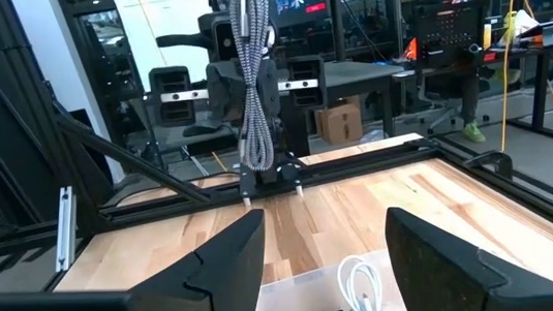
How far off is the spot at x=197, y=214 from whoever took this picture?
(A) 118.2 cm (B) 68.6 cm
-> B
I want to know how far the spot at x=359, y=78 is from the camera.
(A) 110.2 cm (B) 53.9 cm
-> A
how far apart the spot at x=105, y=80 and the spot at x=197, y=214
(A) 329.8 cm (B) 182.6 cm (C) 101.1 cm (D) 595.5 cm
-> A
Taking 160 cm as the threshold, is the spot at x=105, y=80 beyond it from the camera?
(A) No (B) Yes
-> B
